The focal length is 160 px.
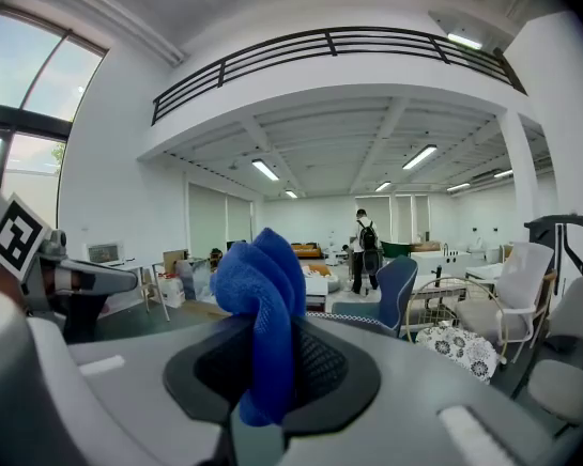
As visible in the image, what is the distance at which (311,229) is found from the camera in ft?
18.335

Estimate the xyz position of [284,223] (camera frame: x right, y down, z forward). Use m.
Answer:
(-0.266, -0.330, 5.818)

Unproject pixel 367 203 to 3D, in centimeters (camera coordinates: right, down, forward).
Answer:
(258.0, -99.8, 526.2)

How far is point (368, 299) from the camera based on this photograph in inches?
104.83

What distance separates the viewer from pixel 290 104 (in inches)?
57.35

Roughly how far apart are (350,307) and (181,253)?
10.484 feet

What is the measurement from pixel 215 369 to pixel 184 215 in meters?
3.759

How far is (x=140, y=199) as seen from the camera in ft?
6.759

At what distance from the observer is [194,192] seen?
11.165ft

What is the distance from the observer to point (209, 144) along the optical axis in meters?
2.442

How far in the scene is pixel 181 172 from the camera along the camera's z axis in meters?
2.902

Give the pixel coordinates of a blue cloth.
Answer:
(265, 320)

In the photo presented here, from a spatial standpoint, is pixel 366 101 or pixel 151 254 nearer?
pixel 366 101

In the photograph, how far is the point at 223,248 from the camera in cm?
453.7

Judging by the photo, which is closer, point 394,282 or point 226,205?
point 394,282

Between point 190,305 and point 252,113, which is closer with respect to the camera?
point 252,113

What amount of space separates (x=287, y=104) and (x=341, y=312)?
2.013 meters

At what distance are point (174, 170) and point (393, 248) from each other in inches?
262.29
